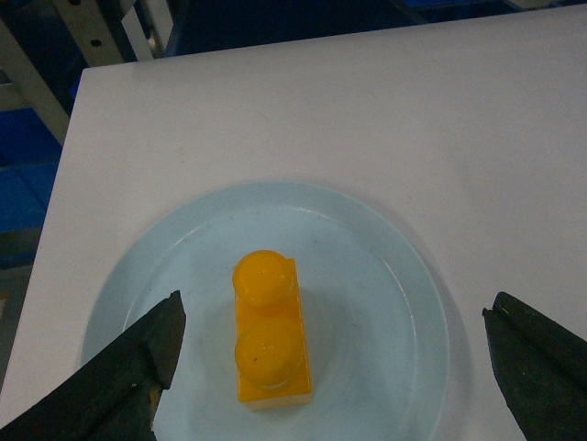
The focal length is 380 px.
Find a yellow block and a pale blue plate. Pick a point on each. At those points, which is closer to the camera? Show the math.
Yellow block: at (268, 333), depth: about 14.4 cm
Pale blue plate: at (375, 267), depth: about 21.7 cm
Compare the depths: 14.4 < 21.7
Answer: yellow block
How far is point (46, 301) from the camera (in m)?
0.215
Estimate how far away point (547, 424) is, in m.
0.078
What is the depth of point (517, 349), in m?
0.086
